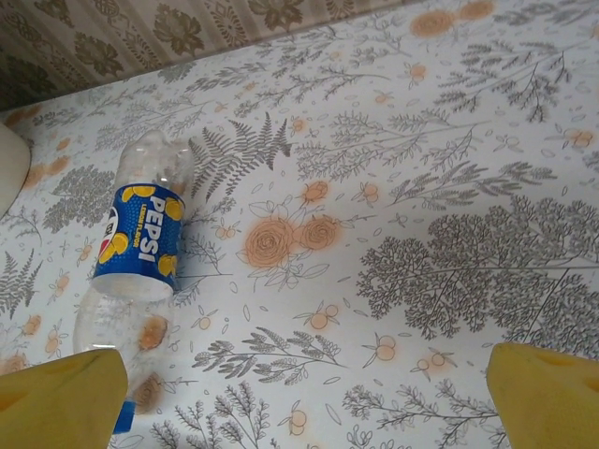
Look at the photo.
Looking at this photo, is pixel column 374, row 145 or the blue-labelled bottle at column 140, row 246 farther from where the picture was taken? pixel column 374, row 145
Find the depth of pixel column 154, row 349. 27.7cm
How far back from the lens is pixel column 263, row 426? 22.5cm
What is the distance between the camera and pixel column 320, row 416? 21.7cm
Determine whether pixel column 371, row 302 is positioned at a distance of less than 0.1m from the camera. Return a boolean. false
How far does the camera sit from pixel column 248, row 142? 35.6cm
